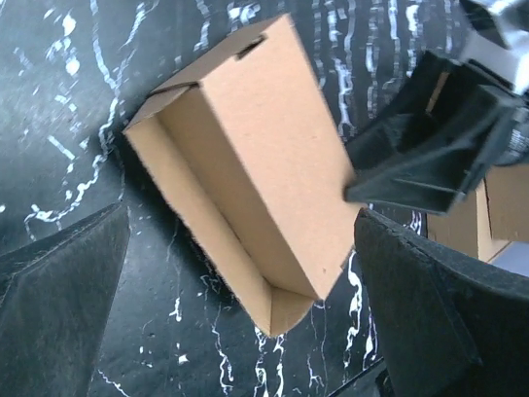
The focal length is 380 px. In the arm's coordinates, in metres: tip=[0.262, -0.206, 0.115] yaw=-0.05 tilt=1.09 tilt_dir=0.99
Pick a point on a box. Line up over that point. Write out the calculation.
Box: at (236, 141)
Spot straight below the gripper: (118, 197)
Offset right in the picture ≈ 0.044 m
Offset up in the picture ≈ 0.033 m
Picture right, in the arm's axes = (cos(yaw), sin(yaw)) = (cos(-0.05), sin(-0.05)) = (0.999, -0.050)
Picture up, in the arm's axes = (-sin(yaw), cos(yaw)) = (0.050, 0.999)
Move = offset right × picture right + offset up × picture up = 0.044 × (0.999, -0.050) + 0.033 × (0.050, 0.999) = (0.046, 0.031) m
Goal = tip + move = (0.262, -0.206) + (0.046, 0.031) = (0.308, -0.175) m
Length of the move = √(0.046² + 0.031²) = 0.055 m
Lined up already (within 0.02 m)? 0.055 ≥ 0.02, so no
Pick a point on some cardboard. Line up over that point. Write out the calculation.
Cardboard: at (463, 231)
Spot straight below the gripper: (118, 197)
Offset right in the picture ≈ 0.443 m
Offset up in the picture ≈ -0.063 m
Picture right, in the arm's axes = (cos(yaw), sin(yaw)) = (cos(-0.05), sin(-0.05)) = (0.999, -0.050)
Picture up, in the arm's axes = (-sin(yaw), cos(yaw)) = (0.050, 0.999)
Move = offset right × picture right + offset up × picture up = 0.443 × (0.999, -0.050) + (-0.063) × (0.050, 0.999) = (0.439, -0.085) m
Goal = tip + move = (0.262, -0.206) + (0.439, -0.085) = (0.701, -0.291) m
Length of the move = √(0.439² + (-0.085)²) = 0.447 m
Lined up already (within 0.02 m)? 0.447 ≥ 0.02, so no
